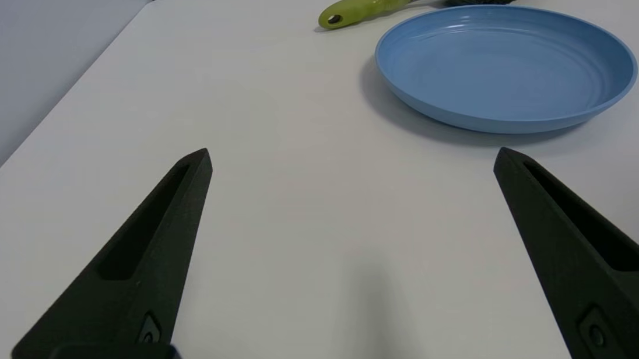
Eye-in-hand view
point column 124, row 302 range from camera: 68 mm
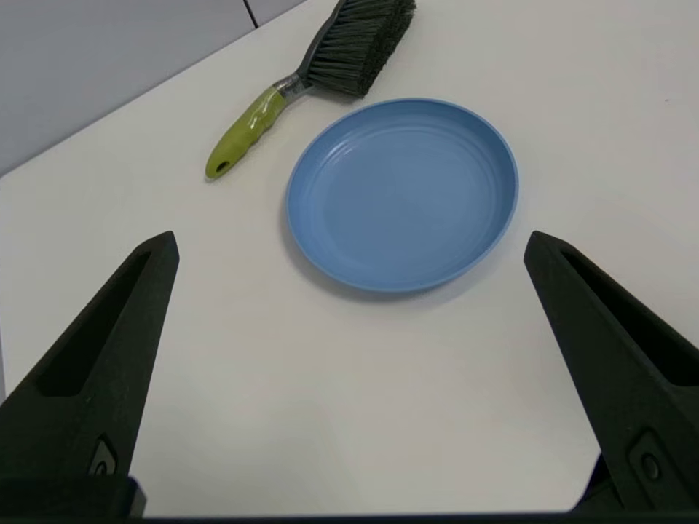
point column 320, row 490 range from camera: 334 mm
